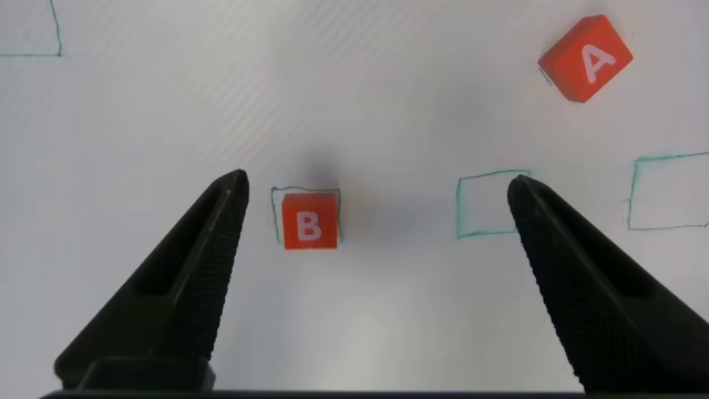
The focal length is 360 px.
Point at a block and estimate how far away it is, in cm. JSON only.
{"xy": [589, 55], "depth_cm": 17.3}
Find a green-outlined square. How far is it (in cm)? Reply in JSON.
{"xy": [495, 173], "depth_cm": 20.9}
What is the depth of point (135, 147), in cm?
19.4
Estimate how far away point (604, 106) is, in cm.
19.8
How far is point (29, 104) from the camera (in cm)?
18.4
